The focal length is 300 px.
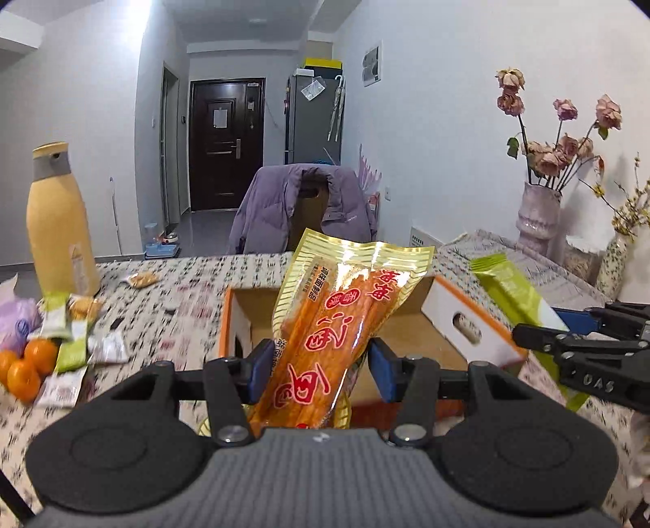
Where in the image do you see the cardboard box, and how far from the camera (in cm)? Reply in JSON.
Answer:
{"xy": [455, 321], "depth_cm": 41.8}

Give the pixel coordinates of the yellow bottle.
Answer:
[61, 228]

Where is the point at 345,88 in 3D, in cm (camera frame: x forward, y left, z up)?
(272.0, -22.9, 187.7)

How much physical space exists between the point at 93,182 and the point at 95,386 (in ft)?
8.88

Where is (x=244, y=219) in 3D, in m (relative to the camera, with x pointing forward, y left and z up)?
(1.246, 0.331, 0.219)

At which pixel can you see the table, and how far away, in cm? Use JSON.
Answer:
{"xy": [183, 284], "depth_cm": 56.1}

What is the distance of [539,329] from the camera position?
17.1 centimetres

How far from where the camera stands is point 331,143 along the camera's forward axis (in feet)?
9.77

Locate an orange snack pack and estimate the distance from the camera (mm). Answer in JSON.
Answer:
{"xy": [325, 337], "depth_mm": 156}

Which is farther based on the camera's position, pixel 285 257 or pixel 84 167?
pixel 84 167

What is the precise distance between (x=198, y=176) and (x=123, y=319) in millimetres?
4472

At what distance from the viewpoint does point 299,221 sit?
1.28 meters

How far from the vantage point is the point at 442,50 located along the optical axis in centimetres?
117.6

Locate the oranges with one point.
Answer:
(24, 366)

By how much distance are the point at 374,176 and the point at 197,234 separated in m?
2.19

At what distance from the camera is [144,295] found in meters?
0.51

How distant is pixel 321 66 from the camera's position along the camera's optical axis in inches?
107.42

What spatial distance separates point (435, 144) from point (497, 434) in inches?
64.35

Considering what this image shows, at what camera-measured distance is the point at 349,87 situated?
2592mm

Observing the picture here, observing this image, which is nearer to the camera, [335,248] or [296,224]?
[335,248]

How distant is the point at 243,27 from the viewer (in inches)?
115.33

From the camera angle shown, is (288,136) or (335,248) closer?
(335,248)
